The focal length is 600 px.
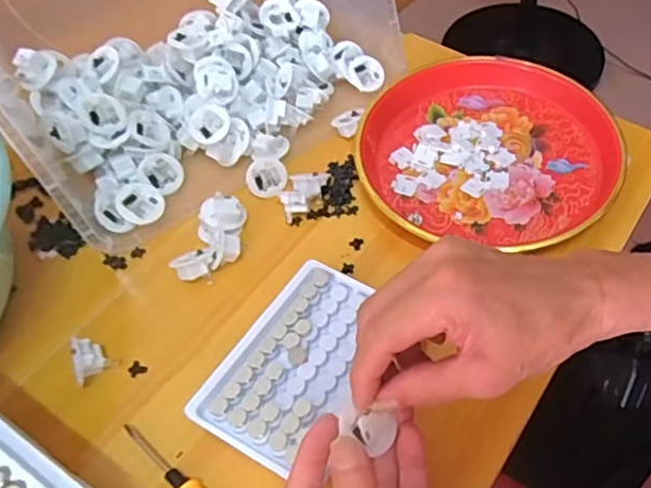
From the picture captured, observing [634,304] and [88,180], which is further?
[88,180]

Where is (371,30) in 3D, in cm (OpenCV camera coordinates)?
(4.7, -20.1, 57.2)

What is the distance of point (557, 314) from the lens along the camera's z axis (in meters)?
0.280

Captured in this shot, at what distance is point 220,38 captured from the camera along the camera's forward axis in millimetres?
535

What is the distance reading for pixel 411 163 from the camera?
506 mm

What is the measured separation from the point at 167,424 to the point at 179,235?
0.148 meters

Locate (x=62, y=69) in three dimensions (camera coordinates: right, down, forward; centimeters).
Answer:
(-19.5, -13.6, 52.9)

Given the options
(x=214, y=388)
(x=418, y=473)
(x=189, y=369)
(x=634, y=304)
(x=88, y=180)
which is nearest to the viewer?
(x=634, y=304)

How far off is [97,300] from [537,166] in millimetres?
355

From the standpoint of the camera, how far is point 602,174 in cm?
46.9

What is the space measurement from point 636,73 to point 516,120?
865 millimetres

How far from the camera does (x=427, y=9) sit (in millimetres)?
1338

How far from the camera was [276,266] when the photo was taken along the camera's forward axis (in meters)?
0.479

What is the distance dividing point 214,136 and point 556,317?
0.322m

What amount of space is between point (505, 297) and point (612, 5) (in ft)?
4.064

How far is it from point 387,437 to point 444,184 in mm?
239

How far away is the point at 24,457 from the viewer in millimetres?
326

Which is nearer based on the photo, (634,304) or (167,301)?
(634,304)

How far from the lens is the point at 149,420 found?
0.422 metres

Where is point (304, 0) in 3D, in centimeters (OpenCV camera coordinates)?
(-1.4, -21.9, 56.0)

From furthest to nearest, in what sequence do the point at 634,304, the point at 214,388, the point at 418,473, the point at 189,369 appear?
the point at 189,369
the point at 214,388
the point at 418,473
the point at 634,304

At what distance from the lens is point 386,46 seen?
0.570 metres

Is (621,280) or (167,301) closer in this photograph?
(621,280)
